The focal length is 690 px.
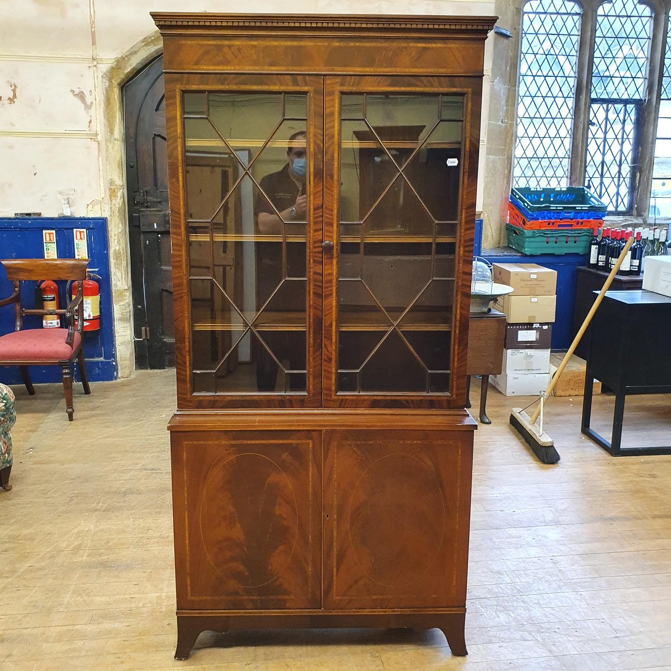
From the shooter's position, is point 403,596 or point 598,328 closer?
point 403,596

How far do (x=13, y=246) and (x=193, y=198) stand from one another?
3518mm

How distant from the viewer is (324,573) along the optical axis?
2.38 m

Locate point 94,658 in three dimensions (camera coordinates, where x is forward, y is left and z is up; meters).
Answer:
(2.36, 0.83, -1.11)

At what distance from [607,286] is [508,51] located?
2760 millimetres

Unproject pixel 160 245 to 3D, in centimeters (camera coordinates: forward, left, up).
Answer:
(550, 140, 72)

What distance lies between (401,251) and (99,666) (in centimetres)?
172

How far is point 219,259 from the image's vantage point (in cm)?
221

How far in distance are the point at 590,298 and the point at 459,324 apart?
367 centimetres

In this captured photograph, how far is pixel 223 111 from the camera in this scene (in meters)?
2.13

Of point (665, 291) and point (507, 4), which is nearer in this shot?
point (665, 291)

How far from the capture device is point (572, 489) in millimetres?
3662

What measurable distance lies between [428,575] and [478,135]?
1.48 m

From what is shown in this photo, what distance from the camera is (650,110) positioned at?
6.26m

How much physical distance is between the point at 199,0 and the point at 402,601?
4370mm

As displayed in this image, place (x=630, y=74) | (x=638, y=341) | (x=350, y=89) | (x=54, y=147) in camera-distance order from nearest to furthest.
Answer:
(x=350, y=89) → (x=638, y=341) → (x=54, y=147) → (x=630, y=74)

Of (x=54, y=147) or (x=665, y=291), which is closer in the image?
(x=665, y=291)

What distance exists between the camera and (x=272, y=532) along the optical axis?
236 centimetres

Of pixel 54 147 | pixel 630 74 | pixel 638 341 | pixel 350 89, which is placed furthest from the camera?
pixel 630 74

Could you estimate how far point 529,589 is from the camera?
9.14 ft

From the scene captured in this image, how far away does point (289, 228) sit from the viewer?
221cm

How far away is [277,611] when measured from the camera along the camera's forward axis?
2383 mm

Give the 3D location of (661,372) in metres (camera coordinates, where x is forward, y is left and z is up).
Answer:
(4.04, -1.91, -0.22)
